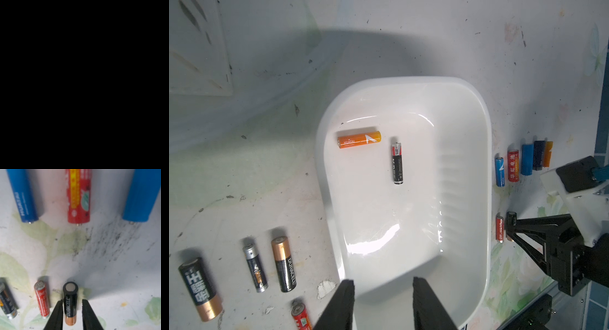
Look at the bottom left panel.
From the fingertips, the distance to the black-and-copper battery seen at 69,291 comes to 25 mm.
